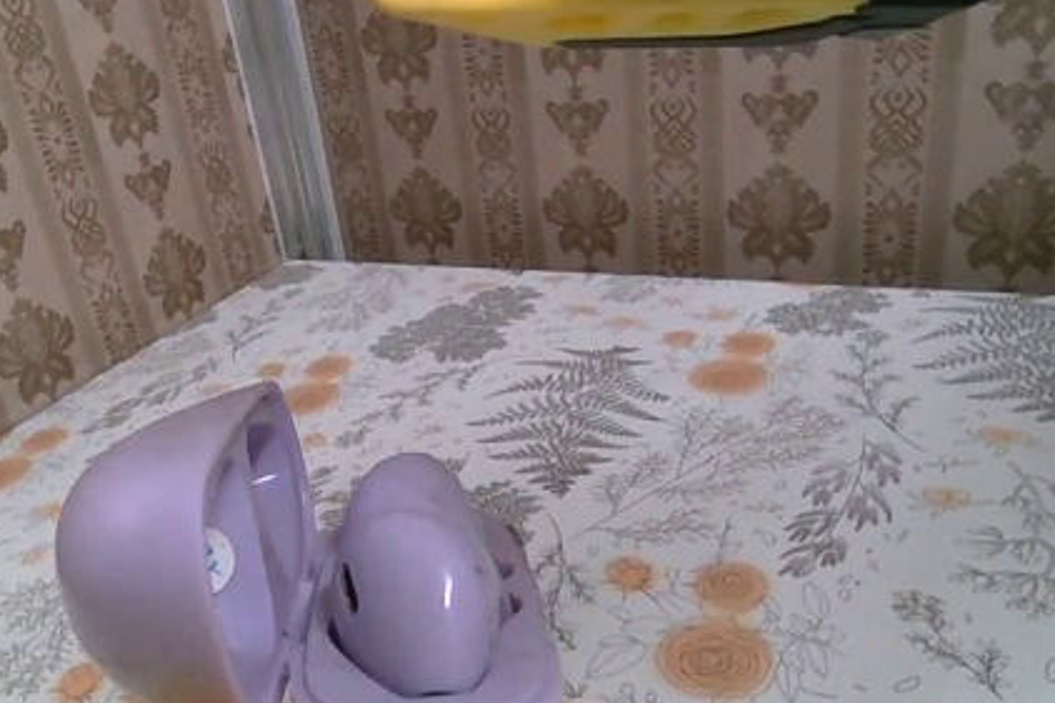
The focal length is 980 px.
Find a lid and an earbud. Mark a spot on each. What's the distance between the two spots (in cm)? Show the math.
Lid: pixel (188, 536), depth ~ 6.5 cm
Earbud: pixel (416, 586), depth ~ 6.9 cm
Gap in the image plane ~ 1.6 cm
Depth gap = 6.9 - 6.5 = 0.4 cm
Total distance = sqrt(gap in the image plane**2 + depth gap**2) = sqrt(1.6**2 + 0.4**2) = 1.6 cm
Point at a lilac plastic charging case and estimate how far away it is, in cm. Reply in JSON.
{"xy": [206, 586], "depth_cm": 6.4}
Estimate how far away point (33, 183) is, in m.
0.647
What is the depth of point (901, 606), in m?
0.347
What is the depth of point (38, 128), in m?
0.644
